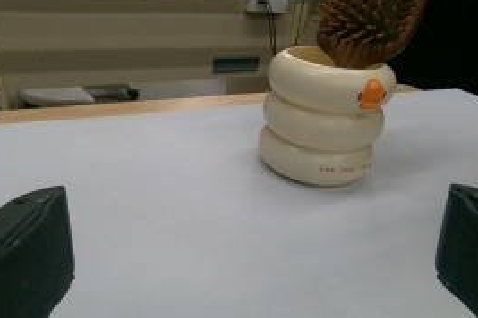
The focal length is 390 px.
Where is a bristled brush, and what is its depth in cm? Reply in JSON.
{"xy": [373, 4], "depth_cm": 30.3}
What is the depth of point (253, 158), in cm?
36.7
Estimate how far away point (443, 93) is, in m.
0.601
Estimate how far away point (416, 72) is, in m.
1.227
